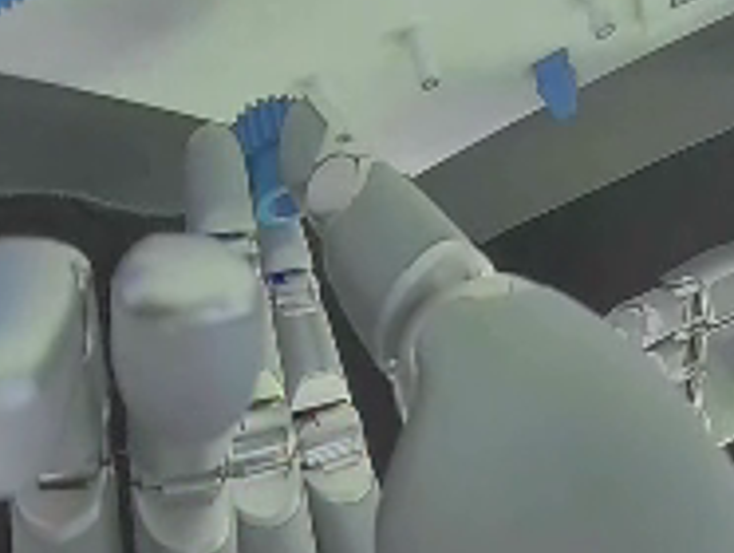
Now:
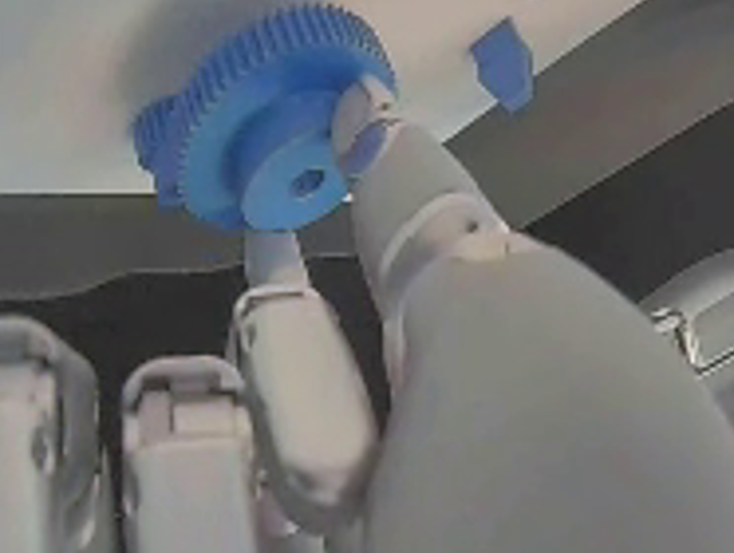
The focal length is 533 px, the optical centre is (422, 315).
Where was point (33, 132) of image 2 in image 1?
[224, 66]
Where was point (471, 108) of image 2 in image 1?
[522, 108]
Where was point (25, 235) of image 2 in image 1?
[153, 155]
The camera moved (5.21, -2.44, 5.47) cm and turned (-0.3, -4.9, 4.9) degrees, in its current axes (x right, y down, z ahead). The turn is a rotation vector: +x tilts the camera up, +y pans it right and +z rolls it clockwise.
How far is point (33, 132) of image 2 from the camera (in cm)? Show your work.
In image 1: (224, 66)
Lens distortion: too large to triangulate
Estimated depth ≈ 12.9 cm
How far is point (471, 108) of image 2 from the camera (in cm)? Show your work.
In image 1: (522, 108)
Lens distortion: too large to triangulate
Estimated depth ≈ 27.5 cm
